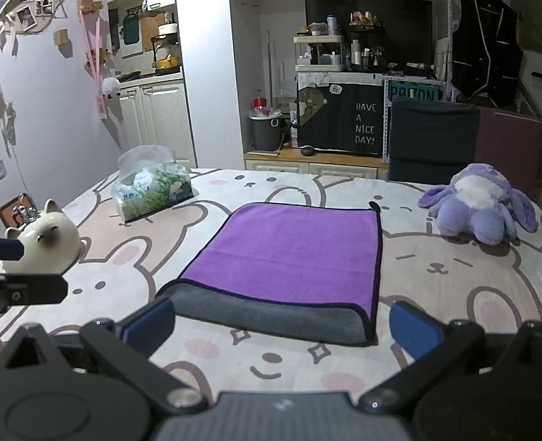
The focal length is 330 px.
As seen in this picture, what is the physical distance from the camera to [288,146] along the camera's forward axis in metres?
2.53

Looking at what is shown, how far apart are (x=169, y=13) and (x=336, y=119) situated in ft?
5.76

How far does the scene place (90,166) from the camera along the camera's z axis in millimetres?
1215

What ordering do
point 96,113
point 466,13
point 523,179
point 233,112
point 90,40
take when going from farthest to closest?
point 233,112
point 523,179
point 466,13
point 96,113
point 90,40

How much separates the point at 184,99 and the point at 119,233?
2.06 metres

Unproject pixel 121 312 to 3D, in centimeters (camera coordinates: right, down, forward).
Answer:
(-22.5, 13.6, 45.0)

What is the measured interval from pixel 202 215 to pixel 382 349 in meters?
0.46

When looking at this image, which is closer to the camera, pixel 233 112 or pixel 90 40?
pixel 90 40

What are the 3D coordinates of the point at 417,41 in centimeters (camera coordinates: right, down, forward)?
(107.0, -133.3, 203.1)

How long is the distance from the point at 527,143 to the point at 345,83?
126.3 centimetres

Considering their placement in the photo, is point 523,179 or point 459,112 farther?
point 523,179

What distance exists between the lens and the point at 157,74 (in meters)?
2.44

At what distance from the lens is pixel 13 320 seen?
42.4 cm

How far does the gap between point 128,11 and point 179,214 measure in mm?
3109

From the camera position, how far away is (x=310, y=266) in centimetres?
51.0

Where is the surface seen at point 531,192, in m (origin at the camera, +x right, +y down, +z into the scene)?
(1.701, -0.189, 1.687)

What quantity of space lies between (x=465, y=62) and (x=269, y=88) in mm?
1566

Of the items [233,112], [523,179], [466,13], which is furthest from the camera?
[233,112]

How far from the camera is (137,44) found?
2.79 m

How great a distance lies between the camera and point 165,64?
2362 mm

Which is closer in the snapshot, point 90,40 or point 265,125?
point 90,40

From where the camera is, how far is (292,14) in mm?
2255

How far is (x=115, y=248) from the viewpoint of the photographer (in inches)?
23.75
